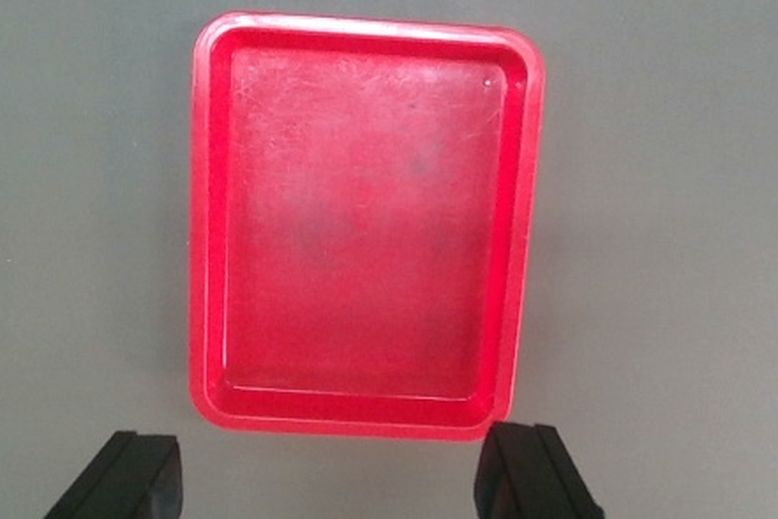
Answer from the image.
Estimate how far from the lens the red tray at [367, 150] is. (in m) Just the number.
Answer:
0.551
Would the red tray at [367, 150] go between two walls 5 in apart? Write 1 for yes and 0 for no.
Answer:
0
